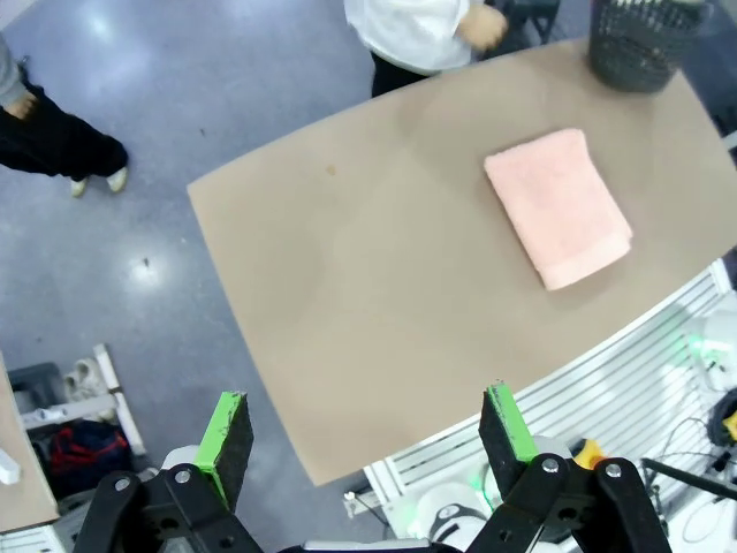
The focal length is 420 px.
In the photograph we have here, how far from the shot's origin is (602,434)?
80.5 cm

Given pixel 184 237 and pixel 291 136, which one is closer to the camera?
pixel 291 136

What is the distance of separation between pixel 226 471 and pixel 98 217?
77.45 inches

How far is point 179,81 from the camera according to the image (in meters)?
1.707

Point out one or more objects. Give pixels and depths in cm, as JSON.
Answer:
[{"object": "towel", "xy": [557, 204], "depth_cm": 65.8}]

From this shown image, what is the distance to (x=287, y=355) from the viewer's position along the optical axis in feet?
2.261

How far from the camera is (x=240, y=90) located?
1694 millimetres

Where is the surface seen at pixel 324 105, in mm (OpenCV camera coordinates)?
(-185, -763, 1682)

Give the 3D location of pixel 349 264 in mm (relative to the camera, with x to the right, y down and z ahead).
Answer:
(-30, -32, 706)

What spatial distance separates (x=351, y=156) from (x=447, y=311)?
1.058 feet

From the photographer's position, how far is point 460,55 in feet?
2.391

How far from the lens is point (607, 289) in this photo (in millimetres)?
700

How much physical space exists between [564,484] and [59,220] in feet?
7.259

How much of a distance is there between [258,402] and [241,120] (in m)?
1.192

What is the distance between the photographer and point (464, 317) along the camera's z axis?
0.696m

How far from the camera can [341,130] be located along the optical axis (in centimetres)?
73.5

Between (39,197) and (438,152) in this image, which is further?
(39,197)

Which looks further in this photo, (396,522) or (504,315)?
(396,522)
